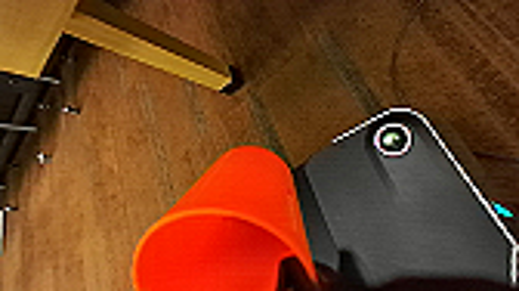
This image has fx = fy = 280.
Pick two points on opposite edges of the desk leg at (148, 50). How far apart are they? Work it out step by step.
Real span ~ 8.3 cm
Edges: (145, 61), (156, 32)
Apparent span = sqrt((156 - 145)**2 + (61 - 32)**2) = 31 px
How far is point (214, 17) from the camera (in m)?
1.233
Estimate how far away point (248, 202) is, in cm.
12.1
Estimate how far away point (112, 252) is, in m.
1.608
